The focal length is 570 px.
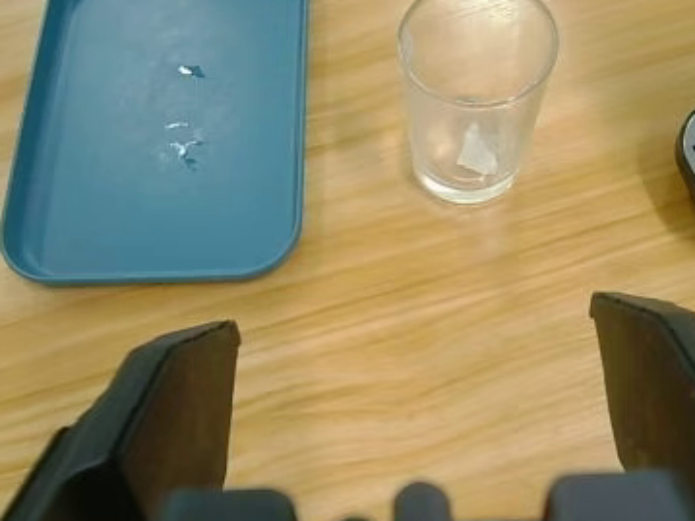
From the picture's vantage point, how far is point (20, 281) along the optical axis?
1.145 ft

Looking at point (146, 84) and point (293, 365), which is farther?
point (146, 84)

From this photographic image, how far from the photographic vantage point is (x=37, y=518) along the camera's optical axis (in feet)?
0.219

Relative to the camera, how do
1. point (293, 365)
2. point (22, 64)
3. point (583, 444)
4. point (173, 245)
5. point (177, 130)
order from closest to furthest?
1. point (583, 444)
2. point (293, 365)
3. point (173, 245)
4. point (177, 130)
5. point (22, 64)

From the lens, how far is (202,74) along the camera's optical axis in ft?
1.294

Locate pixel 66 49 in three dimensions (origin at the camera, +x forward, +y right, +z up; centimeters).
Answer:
(41.8, -17.8, 13.1)

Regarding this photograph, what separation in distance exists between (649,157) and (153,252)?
0.289 metres

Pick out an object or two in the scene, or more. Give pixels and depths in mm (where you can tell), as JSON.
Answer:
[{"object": "teal tray", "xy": [105, 155], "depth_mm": 378}, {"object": "upright clear glass tumbler", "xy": [477, 88]}]

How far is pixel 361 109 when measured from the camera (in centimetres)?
37.2

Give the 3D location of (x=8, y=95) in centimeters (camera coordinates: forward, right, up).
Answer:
(40.9, -21.2, 10.0)

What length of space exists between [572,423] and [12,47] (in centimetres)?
42.2

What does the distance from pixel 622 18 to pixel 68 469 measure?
0.409 metres

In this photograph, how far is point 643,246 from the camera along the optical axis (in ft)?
1.013

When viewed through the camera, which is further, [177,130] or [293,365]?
[177,130]

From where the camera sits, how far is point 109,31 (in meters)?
0.420

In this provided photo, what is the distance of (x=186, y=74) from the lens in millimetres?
396

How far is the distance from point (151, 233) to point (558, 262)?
23.0 centimetres

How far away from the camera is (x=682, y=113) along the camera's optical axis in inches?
13.47
